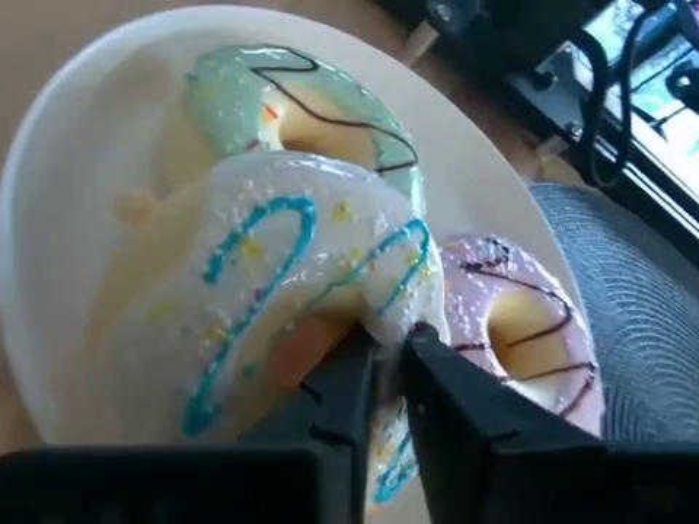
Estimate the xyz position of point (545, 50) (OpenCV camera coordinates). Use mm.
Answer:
(112, -121, 269)

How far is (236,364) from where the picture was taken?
8.9 cm

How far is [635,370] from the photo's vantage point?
0.223 m

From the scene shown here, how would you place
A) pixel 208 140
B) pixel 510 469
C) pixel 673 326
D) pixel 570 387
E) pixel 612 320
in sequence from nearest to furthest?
1. pixel 510 469
2. pixel 208 140
3. pixel 570 387
4. pixel 612 320
5. pixel 673 326

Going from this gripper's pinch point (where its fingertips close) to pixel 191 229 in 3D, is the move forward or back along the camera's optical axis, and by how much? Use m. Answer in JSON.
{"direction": "back", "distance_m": 0.019}

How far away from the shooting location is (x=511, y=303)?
14.5cm

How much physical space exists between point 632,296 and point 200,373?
24.8 centimetres

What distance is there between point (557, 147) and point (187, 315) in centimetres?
25.7

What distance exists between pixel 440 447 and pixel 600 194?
267 millimetres

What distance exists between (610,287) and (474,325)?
156mm

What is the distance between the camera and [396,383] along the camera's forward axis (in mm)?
100

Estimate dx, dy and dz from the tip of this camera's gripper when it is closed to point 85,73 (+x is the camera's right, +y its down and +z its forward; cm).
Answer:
(-7.2, -6.3, 0.1)

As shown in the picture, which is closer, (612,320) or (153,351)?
(153,351)

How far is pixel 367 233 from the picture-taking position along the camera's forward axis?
0.100 metres

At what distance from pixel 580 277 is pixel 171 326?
8.22 inches

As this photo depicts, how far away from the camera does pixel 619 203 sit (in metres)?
0.312

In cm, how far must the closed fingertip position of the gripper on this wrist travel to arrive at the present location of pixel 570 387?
6.8

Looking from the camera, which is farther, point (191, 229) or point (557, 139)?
point (557, 139)

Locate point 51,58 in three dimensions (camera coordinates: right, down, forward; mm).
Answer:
(-79, -54, 124)

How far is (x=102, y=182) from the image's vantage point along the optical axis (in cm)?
11.3

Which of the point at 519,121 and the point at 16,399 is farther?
the point at 519,121

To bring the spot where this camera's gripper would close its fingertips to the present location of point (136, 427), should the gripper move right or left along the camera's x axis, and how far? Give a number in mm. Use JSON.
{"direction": "left", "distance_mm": 49}

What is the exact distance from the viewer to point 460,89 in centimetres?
25.0

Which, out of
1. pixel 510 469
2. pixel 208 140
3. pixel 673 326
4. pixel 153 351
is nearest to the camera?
pixel 510 469

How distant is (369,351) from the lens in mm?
90

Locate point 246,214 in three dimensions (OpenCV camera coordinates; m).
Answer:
(-0.020, -0.009, 0.091)

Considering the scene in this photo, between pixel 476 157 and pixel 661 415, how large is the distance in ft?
0.488
